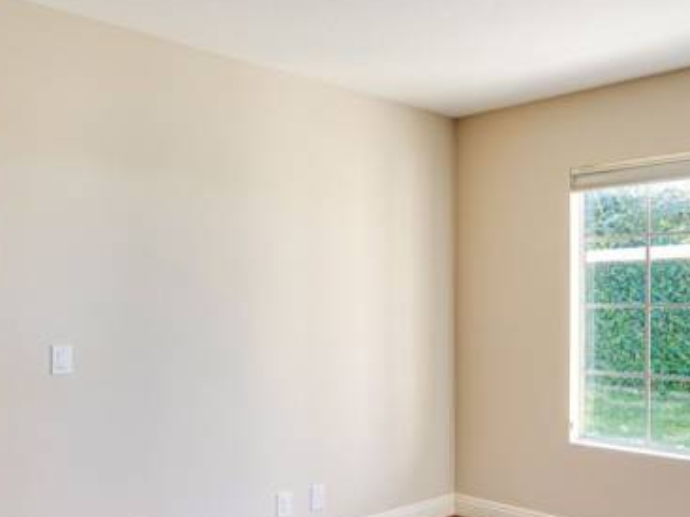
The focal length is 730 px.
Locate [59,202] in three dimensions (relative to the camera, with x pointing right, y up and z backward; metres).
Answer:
(-1.14, 0.22, -3.15)

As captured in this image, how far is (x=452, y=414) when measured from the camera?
15.1 ft

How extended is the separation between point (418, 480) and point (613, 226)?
75.1 inches

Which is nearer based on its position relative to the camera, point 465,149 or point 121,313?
point 121,313

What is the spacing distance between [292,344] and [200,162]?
1023 millimetres

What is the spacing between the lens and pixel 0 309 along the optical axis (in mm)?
2975

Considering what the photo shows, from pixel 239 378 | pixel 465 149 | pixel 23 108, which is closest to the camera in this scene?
pixel 23 108

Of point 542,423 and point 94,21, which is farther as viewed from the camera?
point 542,423

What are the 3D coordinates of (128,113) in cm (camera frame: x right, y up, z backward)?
(-92, 62, -336)

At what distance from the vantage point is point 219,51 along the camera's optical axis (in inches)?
143

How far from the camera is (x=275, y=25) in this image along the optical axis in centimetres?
325

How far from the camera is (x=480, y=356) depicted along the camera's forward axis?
177 inches

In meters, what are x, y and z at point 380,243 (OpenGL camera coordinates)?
(0.22, 0.08, -4.31)

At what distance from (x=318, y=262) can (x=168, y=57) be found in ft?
4.08

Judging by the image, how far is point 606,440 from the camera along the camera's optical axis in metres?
3.86

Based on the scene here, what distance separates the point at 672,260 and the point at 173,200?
2.48m

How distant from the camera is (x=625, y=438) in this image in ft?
12.4

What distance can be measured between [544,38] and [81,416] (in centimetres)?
257

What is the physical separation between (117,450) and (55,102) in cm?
146

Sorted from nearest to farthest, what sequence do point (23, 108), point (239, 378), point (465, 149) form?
1. point (23, 108)
2. point (239, 378)
3. point (465, 149)

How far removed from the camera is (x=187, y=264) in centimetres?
349

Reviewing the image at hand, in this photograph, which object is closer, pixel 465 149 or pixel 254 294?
pixel 254 294

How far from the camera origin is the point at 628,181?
3.79 metres
